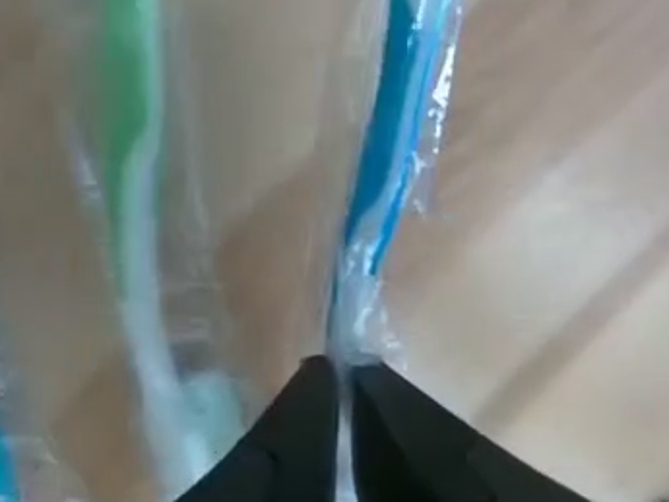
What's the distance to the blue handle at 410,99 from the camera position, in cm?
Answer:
11.9 centimetres.
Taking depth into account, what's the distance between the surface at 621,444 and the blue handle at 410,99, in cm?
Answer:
15.3 centimetres.
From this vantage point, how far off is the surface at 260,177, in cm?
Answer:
11.0 centimetres.
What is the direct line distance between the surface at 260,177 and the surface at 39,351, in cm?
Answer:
4.8 centimetres.
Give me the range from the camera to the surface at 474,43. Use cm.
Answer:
12.2 centimetres.
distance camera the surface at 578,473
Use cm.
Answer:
20.6 centimetres.
